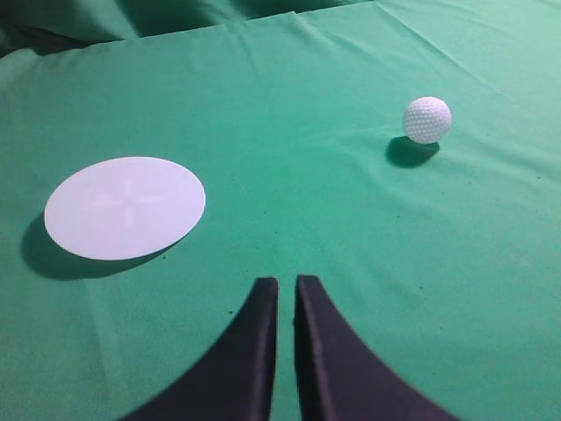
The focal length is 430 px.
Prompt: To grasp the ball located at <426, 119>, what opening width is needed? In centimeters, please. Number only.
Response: 3.8

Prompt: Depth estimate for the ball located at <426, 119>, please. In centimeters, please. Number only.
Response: 35.6

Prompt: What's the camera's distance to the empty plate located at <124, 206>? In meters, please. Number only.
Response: 0.341

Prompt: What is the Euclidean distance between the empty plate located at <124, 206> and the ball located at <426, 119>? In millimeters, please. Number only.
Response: 253

